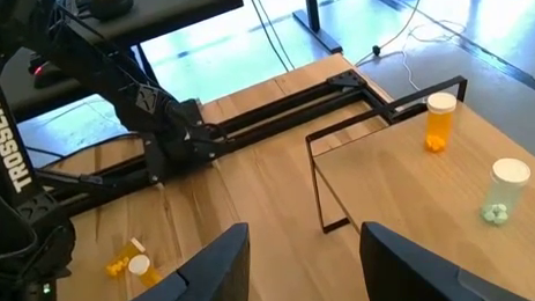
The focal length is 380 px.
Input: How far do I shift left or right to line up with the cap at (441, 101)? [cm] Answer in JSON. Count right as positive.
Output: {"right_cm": 15.4}
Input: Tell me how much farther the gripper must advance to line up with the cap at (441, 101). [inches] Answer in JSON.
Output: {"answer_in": 10.9}
